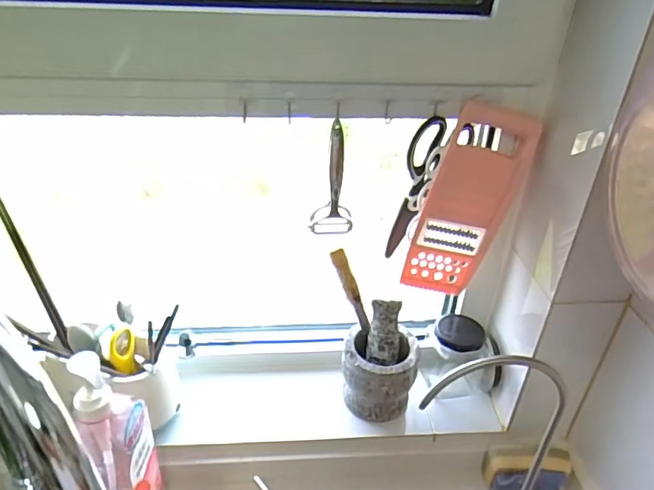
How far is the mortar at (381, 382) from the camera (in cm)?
71.5
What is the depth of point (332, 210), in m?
0.621
